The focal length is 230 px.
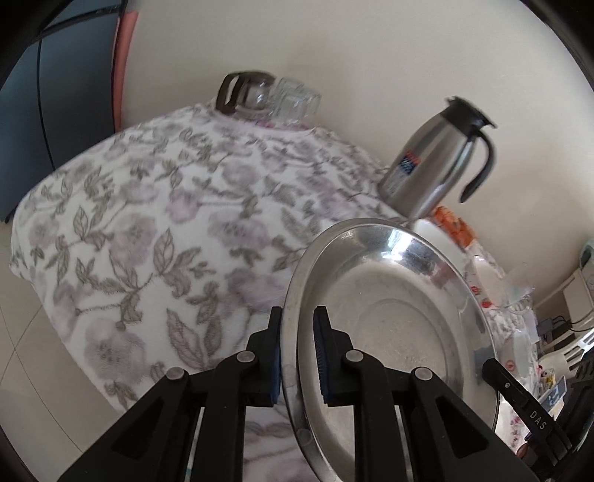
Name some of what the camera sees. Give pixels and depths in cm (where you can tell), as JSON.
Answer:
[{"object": "round stainless-steel plate", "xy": [394, 315], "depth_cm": 17.3}, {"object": "grey floral tablecloth", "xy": [156, 237], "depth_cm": 22.5}, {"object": "black handle", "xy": [488, 162]}, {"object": "dark handle", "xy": [222, 98], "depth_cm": 38.0}]

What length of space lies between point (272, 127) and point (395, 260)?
15.95 inches

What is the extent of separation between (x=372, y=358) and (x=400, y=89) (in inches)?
24.77

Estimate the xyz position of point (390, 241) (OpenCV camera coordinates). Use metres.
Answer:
(0.082, -0.012, 0.187)

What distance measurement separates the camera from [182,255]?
8.90 inches

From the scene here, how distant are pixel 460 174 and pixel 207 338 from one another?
0.469 meters

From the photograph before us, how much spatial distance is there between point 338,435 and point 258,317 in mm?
139

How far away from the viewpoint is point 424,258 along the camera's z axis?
0.198 metres

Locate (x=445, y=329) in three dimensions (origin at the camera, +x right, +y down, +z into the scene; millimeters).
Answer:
(151, 75, 186)

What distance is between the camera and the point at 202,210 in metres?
0.268

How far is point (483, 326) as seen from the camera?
17.3cm

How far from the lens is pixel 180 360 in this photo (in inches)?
6.62

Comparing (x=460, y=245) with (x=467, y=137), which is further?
(x=460, y=245)

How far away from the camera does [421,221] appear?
0.321 metres

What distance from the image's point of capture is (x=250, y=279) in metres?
0.240

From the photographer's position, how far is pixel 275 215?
30.3cm

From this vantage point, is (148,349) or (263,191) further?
(263,191)

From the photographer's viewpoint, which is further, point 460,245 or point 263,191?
point 460,245
